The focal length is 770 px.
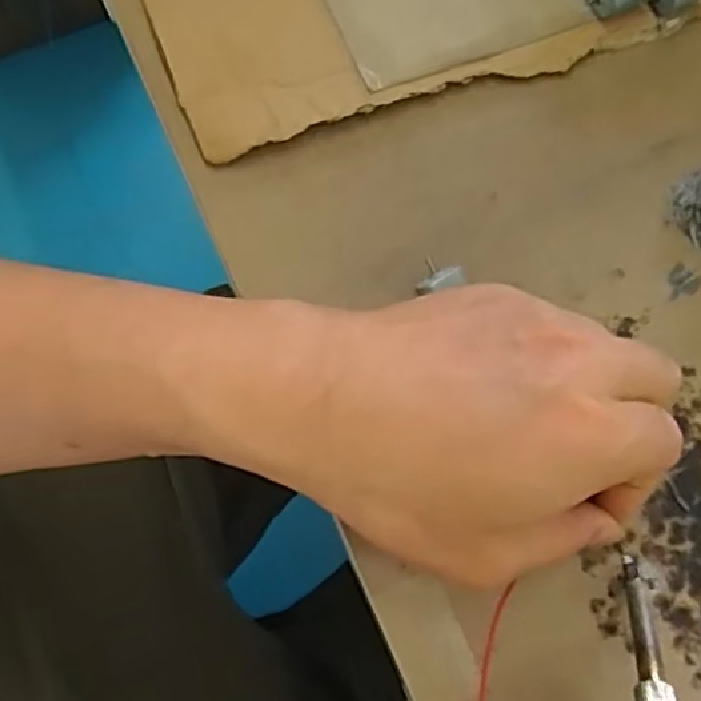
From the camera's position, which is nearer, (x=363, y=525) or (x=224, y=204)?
(x=363, y=525)

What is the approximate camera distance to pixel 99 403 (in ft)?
0.785

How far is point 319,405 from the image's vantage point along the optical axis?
0.222 meters

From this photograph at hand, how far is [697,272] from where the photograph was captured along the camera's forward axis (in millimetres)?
315

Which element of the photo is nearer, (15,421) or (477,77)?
(15,421)

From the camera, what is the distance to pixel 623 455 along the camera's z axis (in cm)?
22.2

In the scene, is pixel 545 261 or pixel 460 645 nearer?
pixel 460 645

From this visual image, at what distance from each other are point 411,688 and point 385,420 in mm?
108

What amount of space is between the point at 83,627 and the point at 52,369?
21.8cm

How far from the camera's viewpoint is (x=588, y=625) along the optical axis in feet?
0.909

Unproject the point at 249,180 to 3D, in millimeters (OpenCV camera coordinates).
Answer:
(-42, -71, 319)

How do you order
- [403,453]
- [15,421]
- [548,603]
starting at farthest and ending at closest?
[548,603] → [15,421] → [403,453]

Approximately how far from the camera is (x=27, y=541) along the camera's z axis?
40.1cm

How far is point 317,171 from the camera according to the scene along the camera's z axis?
32.1 cm

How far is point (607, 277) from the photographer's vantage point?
1.028 ft

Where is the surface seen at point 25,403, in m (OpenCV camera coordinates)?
(-0.105, 0.017, 0.247)

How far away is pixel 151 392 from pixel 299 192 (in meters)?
0.125

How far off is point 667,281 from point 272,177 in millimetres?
166

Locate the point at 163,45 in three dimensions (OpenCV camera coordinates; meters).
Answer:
(-0.080, -0.129, 0.326)

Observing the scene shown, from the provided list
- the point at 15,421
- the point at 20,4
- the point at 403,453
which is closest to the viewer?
the point at 403,453

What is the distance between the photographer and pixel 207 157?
0.314m

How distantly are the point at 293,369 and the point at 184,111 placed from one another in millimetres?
149

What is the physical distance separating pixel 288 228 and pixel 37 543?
224 millimetres
